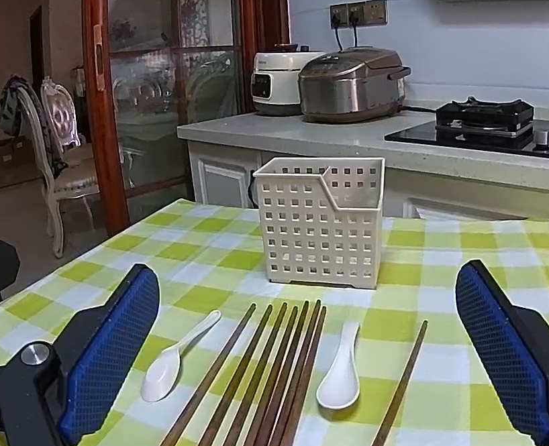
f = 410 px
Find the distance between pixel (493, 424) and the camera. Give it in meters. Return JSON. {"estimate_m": 0.272}
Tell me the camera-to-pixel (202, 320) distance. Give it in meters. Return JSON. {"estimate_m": 0.469}
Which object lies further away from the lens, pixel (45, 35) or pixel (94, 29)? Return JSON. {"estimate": "pixel (45, 35)"}
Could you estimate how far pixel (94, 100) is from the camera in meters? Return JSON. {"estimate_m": 1.250}
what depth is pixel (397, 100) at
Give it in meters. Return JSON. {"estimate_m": 1.193}
